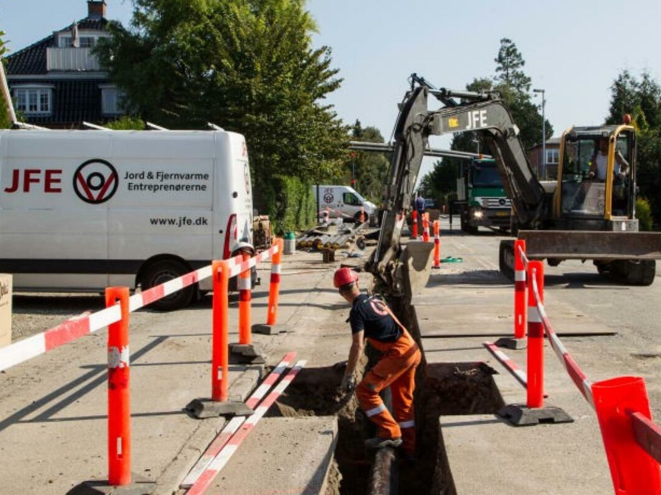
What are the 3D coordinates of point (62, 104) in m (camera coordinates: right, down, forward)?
(-14.96, -7.98, 44.67)

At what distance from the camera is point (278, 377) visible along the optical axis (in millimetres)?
7741

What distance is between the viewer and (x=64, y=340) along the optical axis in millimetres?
3842

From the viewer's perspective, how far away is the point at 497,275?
1661 centimetres

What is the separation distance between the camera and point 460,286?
1479cm

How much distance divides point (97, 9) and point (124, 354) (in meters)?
51.4

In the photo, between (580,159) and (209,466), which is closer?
(209,466)

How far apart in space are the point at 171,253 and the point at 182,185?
3.29ft

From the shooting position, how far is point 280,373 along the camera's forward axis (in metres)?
7.86

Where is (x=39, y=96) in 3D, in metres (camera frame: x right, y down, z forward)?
(-16.11, -8.38, 44.18)

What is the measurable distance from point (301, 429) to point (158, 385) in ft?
5.88

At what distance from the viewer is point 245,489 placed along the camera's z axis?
4.74 meters

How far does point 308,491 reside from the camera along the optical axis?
4.76 metres

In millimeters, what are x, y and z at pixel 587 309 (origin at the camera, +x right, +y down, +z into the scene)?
(3846, 932, 12120)

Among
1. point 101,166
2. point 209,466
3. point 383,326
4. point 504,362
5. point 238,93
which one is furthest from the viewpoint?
point 238,93

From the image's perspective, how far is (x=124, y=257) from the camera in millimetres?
11675

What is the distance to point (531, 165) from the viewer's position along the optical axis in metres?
16.7

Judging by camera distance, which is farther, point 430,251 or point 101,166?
point 430,251

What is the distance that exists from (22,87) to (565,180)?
36109mm

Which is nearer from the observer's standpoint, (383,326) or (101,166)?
(383,326)

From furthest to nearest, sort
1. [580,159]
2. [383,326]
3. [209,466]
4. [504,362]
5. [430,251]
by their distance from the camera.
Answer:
[580,159] → [430,251] → [504,362] → [383,326] → [209,466]

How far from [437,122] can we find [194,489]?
10611 mm

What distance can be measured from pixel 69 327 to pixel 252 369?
3.97m
